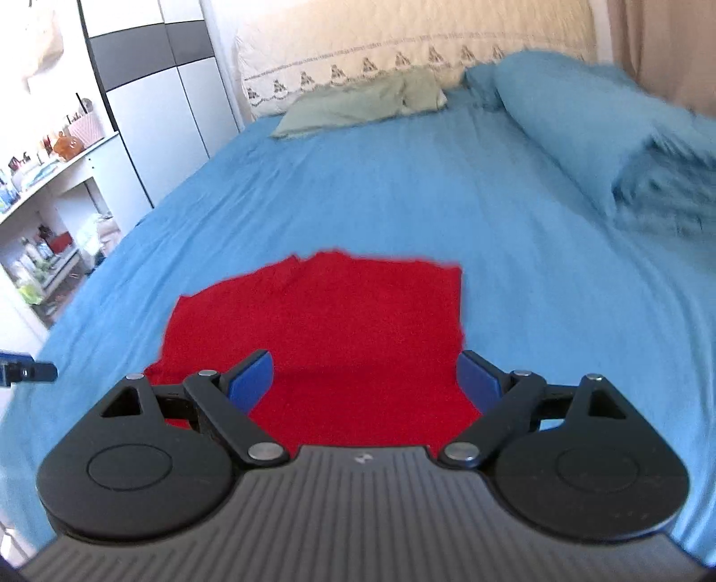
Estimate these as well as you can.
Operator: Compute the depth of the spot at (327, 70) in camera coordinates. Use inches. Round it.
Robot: 50 in.
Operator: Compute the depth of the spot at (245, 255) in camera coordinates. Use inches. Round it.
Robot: 23 in.
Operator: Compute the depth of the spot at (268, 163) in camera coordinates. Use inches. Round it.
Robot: 38 in.
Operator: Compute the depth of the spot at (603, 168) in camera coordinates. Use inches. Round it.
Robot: 15 in.
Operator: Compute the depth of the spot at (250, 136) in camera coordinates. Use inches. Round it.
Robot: 50 in.
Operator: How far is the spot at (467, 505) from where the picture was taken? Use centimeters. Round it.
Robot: 4 cm.
